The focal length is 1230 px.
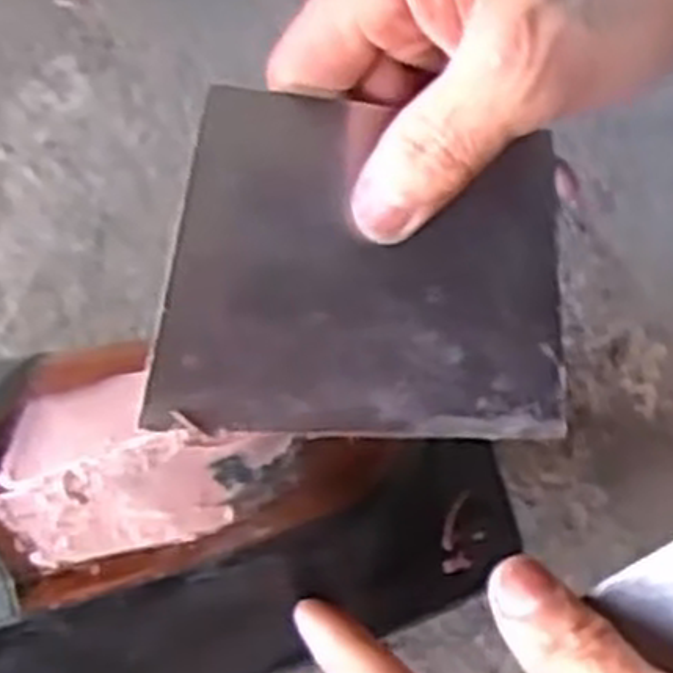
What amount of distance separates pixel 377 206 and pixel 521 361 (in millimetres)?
66

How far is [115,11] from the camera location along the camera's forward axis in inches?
22.75

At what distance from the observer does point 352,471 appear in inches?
13.86

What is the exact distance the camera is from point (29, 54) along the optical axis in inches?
22.50

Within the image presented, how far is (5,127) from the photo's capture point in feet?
1.830

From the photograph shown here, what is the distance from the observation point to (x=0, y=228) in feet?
1.766

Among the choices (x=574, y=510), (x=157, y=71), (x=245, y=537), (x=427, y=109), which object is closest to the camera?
(x=427, y=109)

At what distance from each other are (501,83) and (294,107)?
0.059 metres

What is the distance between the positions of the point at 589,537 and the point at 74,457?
214 millimetres

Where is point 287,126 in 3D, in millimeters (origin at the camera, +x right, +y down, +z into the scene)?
(-13, -56, 327)

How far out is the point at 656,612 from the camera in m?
0.323

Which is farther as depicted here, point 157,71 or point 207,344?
point 157,71

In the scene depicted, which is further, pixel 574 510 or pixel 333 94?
pixel 574 510

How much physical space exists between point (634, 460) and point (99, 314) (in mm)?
224

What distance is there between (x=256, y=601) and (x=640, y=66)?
181mm

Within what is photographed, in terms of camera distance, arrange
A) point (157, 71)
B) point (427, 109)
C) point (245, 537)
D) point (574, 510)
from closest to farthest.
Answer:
point (427, 109), point (245, 537), point (574, 510), point (157, 71)

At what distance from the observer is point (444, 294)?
346 mm

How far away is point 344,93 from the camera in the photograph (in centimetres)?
32.7

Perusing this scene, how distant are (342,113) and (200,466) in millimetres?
101

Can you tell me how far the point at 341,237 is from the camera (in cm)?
33.7

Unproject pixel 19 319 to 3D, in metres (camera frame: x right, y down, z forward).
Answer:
(-0.128, -0.007, 0.518)

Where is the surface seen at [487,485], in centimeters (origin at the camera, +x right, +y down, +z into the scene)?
(5.0, 5.0, 40.8)

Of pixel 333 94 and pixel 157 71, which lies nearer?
pixel 333 94
